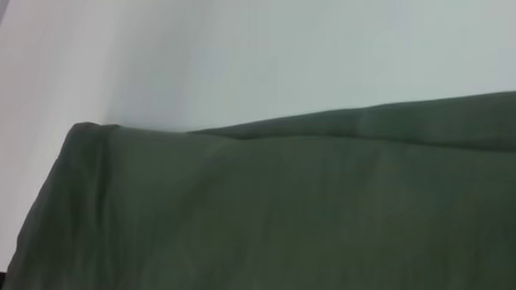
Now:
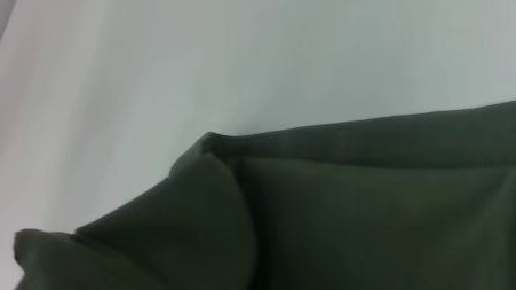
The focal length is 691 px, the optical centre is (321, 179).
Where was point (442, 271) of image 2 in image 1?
[429, 266]
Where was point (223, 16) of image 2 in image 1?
[216, 15]
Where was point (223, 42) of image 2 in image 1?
[216, 41]
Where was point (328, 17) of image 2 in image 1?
[320, 16]
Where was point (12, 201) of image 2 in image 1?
[6, 198]
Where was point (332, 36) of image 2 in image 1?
[323, 34]
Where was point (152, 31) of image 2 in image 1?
[146, 29]
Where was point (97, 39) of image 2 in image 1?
[91, 37]
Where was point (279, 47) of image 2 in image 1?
[271, 46]
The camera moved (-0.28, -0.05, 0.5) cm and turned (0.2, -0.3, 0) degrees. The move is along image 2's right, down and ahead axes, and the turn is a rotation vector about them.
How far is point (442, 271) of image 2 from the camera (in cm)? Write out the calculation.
In image 1: (429, 266)
Lens distortion: small
Without the rotation = (429, 266) rotated by (-0.2, 0.3, 0) degrees = (433, 269)
Disparity in x = 433 − 442 = -9 px, too small to triangulate
Estimated depth ≈ 30.9 cm
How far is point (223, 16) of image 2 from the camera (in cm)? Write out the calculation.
In image 1: (216, 15)
Lens distortion: small
Without the rotation = (216, 15) rotated by (-0.2, 0.3, 0) degrees = (220, 18)
Disparity in x = 220 − 223 = -3 px, too small to triangulate
Estimated depth ≈ 50.6 cm
